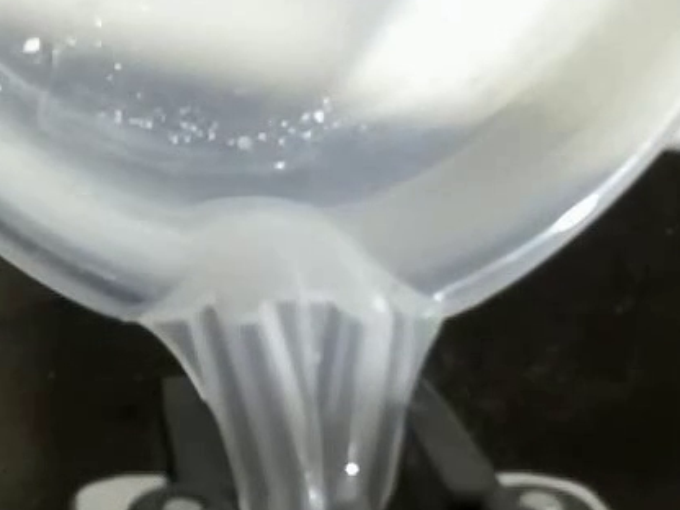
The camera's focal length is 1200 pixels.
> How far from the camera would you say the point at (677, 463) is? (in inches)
Approximately 61.1 inches
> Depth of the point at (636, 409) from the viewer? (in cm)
Approximately 150.5 centimeters
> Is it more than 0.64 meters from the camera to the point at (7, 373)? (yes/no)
Yes
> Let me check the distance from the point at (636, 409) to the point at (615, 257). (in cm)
Approximately 20.8 centimeters
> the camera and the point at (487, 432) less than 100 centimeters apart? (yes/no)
No
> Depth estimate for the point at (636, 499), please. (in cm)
Approximately 156.3 centimeters
